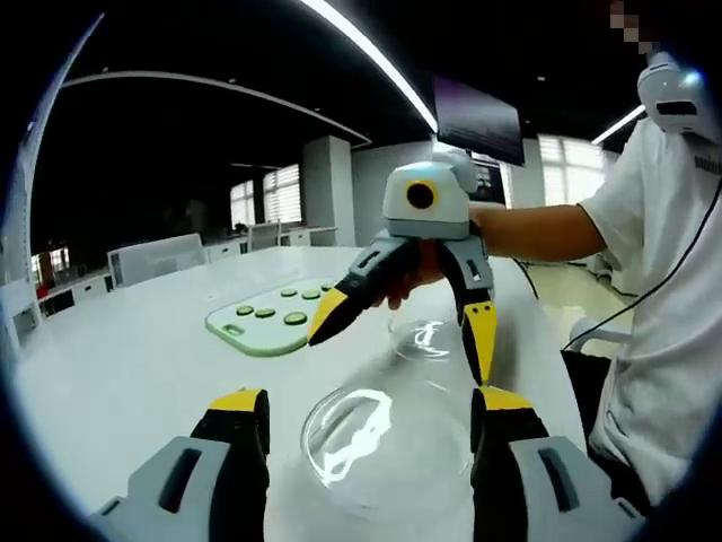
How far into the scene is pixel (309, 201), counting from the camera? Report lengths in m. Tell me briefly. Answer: Close to 4.64m.
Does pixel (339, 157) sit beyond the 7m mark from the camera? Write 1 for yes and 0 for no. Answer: 0
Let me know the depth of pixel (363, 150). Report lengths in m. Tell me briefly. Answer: Its depth is about 5.06m.
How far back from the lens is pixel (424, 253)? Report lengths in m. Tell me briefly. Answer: It's roughly 0.22m from the lens.
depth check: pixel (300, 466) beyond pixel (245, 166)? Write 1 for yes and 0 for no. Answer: 0
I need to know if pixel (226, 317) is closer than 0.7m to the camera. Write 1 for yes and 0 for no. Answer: 1
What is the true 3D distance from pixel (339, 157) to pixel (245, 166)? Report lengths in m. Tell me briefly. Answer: 2.07m or so.
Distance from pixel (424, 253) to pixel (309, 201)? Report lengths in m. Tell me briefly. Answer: The distance is about 4.83m.
